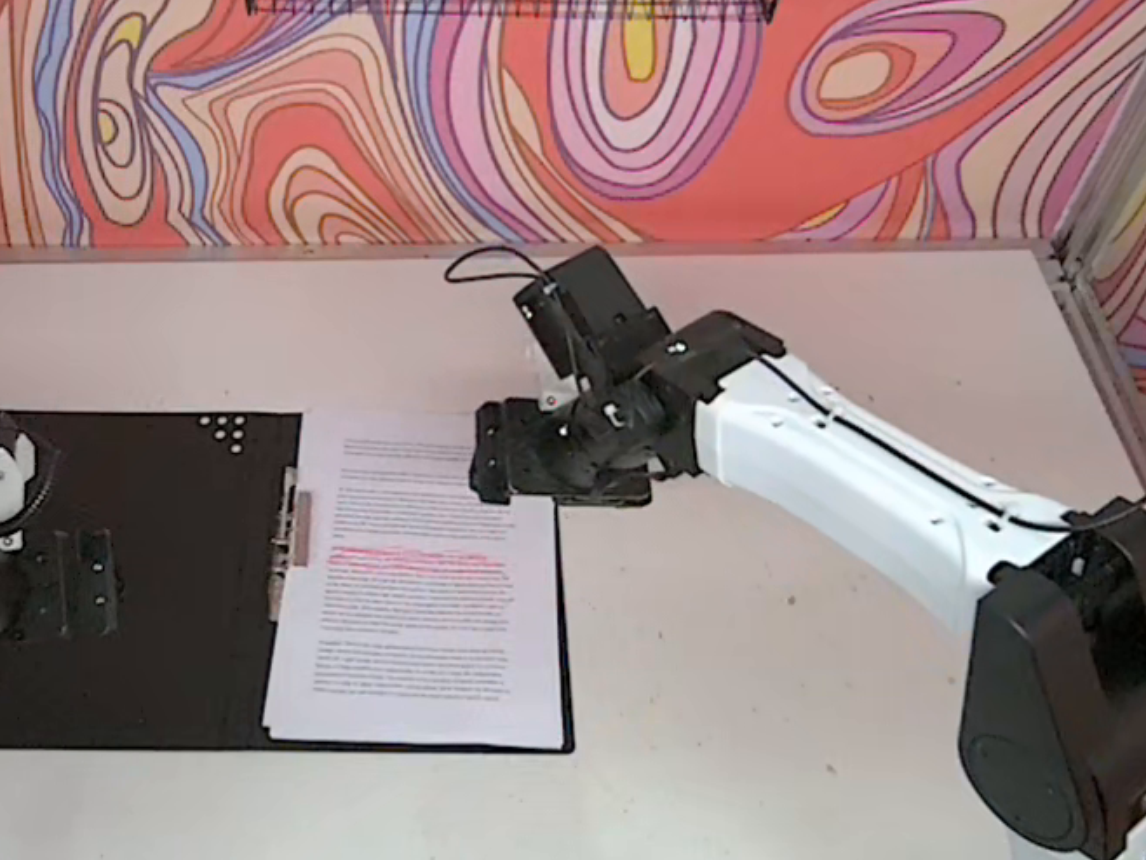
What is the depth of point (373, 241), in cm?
128.3
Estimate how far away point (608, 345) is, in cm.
73.2
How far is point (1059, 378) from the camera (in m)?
1.156
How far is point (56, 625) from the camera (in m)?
0.776
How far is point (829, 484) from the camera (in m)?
0.601
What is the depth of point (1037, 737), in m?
0.520
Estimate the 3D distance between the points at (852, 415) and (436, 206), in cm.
68.5
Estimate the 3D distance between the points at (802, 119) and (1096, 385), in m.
0.356
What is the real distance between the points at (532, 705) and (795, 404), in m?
0.397
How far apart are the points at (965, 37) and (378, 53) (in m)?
0.514
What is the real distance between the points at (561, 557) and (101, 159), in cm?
56.8
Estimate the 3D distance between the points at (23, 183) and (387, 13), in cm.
38.9
